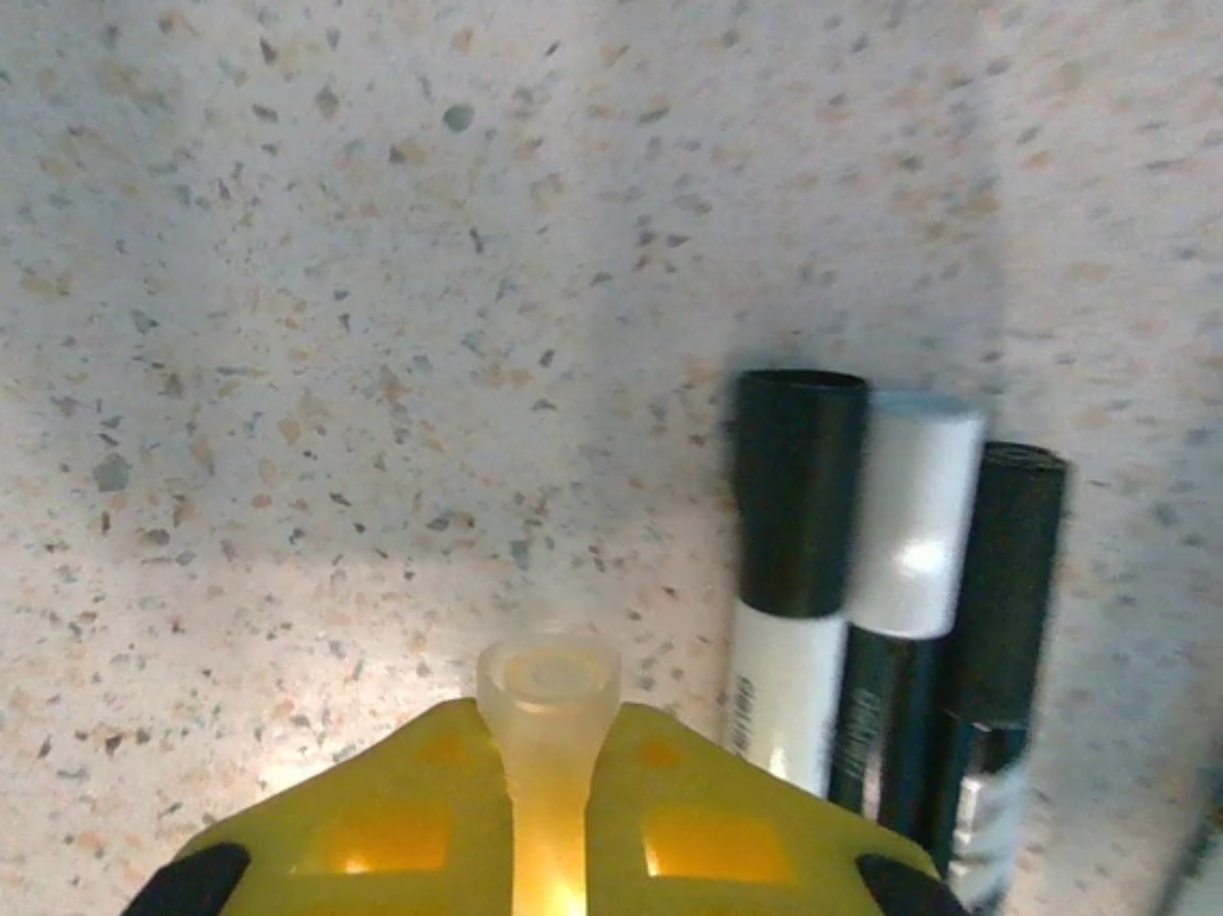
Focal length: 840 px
Query: Longest side of the black cap @ (992, 648) — how long?
Result: 0.039 m.
Query: The white cap @ (925, 434) width?
Result: 0.015 m.
Query: Quick one: depth of the white cap @ (925, 434)?
Result: 0.105 m.
Query: Estimate the camera's range to the black cap @ (992, 648).
Result: 0.115 m.
Query: Compute the real length of the white cap @ (925, 434).
Result: 0.033 m.
